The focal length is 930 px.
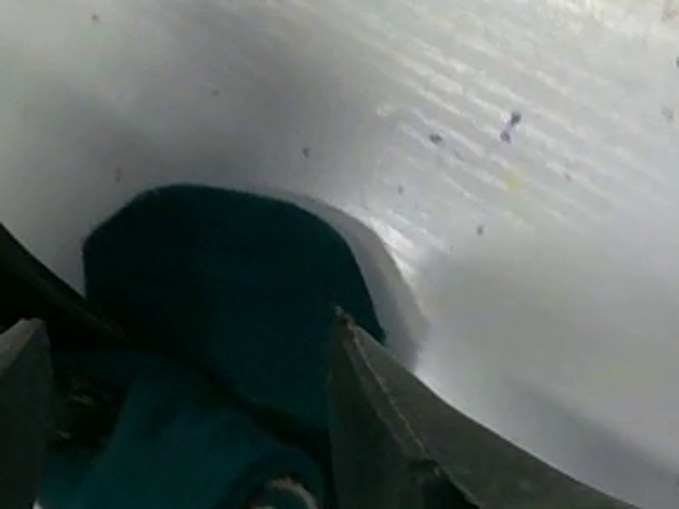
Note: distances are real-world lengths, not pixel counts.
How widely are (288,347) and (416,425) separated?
0.111 m

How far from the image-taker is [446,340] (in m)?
0.203

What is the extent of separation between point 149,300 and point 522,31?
10.6 centimetres

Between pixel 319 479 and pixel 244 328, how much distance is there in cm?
3.9

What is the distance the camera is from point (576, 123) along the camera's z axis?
0.189 metres

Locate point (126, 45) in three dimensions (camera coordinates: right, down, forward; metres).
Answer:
(-0.056, -0.055, 0.237)

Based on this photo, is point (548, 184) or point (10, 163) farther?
point (10, 163)

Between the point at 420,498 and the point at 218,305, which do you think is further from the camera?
the point at 218,305

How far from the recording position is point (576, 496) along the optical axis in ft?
0.276

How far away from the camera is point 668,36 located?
0.596ft

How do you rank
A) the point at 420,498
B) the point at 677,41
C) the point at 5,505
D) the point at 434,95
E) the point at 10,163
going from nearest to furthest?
1. the point at 420,498
2. the point at 5,505
3. the point at 677,41
4. the point at 434,95
5. the point at 10,163

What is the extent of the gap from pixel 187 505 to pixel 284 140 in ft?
0.283

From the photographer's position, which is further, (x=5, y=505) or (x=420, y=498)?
(x=5, y=505)

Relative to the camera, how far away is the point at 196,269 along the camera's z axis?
219 mm

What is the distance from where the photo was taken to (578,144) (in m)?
0.190

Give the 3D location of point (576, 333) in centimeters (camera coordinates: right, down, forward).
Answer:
(4.6, 1.6, 19.1)

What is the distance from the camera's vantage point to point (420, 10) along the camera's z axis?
20.3 centimetres

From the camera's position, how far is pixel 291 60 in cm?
21.6

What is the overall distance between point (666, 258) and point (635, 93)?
0.105 feet

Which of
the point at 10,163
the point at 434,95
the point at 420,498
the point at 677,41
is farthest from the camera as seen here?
the point at 10,163

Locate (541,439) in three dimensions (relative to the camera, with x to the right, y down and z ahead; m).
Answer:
(0.040, 0.037, 0.195)

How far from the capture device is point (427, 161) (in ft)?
0.666

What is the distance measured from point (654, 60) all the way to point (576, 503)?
12.3cm
